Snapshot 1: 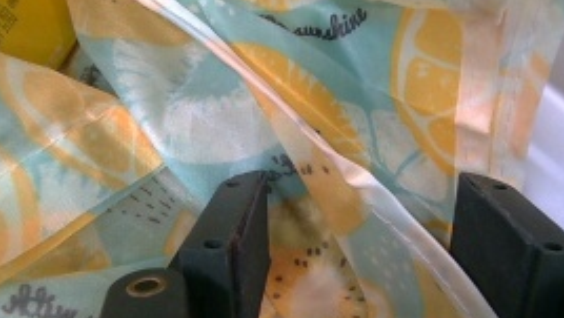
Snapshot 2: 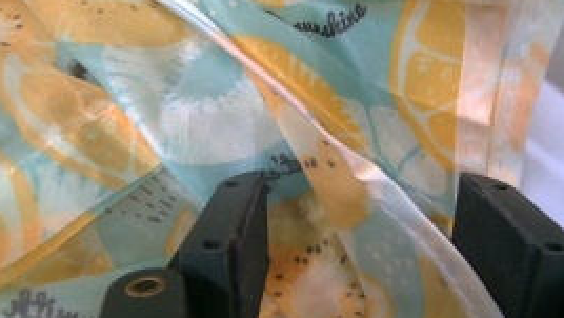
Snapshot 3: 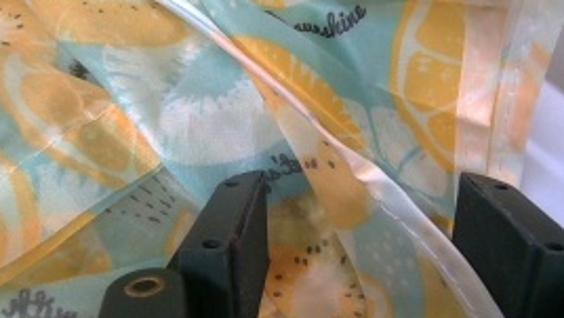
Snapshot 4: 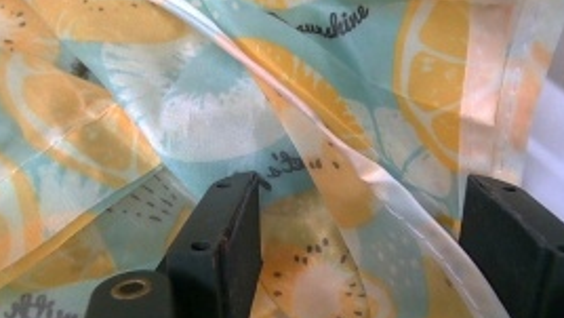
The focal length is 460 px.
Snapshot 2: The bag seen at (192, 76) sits ten centimetres from the camera.
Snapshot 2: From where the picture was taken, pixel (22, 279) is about nine centimetres away.
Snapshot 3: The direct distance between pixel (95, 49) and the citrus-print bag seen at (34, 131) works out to two centimetres.
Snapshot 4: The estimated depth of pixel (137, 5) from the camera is eleven centimetres.
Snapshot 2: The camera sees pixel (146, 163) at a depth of ten centimetres.
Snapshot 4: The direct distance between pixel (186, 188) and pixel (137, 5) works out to four centimetres.
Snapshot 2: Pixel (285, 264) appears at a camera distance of nine centimetres.
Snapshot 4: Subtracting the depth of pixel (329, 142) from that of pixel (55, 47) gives three centimetres.
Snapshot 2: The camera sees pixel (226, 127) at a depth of ten centimetres.
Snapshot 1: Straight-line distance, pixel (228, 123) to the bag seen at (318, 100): two centimetres.
